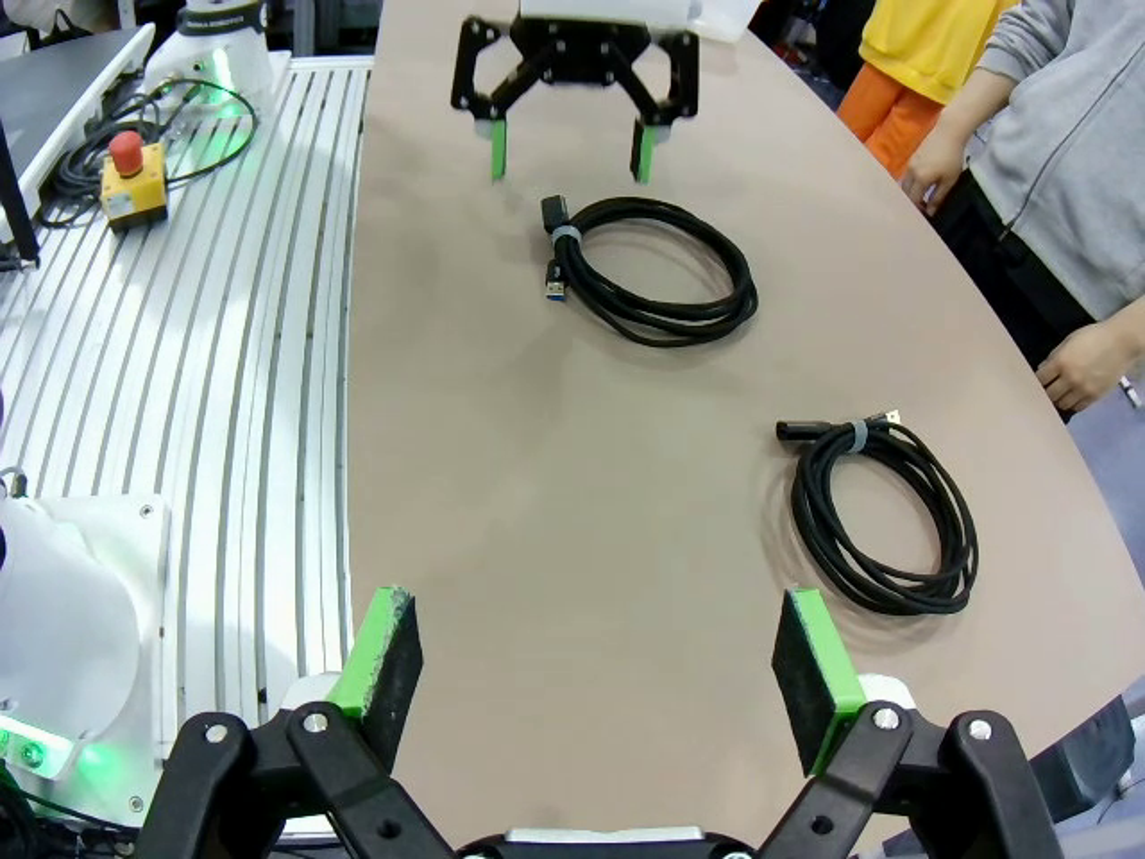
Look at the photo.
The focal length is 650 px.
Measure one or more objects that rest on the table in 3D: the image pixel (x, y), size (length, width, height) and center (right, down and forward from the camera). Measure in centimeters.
- coiled black cable: [873, 586], [13.2, 13.1, 2.2], [18.9, 5.2, 35.6] cm

